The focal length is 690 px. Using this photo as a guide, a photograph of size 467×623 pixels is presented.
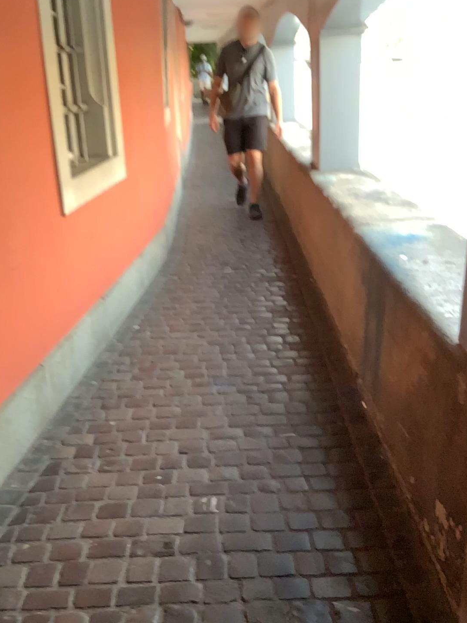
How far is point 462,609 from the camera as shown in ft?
5.49

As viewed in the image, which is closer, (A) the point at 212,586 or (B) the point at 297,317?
(A) the point at 212,586

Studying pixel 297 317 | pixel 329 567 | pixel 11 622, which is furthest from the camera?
pixel 297 317

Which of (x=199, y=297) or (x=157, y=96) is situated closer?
(x=199, y=297)

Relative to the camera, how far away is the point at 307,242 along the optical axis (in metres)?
4.38

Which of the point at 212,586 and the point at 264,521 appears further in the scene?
the point at 264,521

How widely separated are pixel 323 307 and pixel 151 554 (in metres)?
2.15

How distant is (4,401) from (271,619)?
1232mm

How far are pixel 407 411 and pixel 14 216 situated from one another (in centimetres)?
153

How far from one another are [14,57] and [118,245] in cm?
149

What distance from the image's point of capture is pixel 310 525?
2122mm

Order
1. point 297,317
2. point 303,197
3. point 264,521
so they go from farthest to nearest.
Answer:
point 303,197 → point 297,317 → point 264,521

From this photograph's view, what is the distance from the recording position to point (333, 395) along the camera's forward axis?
2933 millimetres

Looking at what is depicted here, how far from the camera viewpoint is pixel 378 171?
163 inches

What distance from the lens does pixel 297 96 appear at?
189 inches

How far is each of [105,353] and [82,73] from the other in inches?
54.0

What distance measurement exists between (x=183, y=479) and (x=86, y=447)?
0.45 meters

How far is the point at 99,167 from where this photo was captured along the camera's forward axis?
3524 millimetres

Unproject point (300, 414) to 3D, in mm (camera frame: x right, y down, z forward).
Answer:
(268, 414, 2782)

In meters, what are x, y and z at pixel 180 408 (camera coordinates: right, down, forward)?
(-0.22, 0.40, 2.87)

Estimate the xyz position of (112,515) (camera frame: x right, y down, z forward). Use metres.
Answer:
(-0.39, 0.65, 2.20)

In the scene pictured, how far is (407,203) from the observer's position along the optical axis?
3468 millimetres

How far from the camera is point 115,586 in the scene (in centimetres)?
189
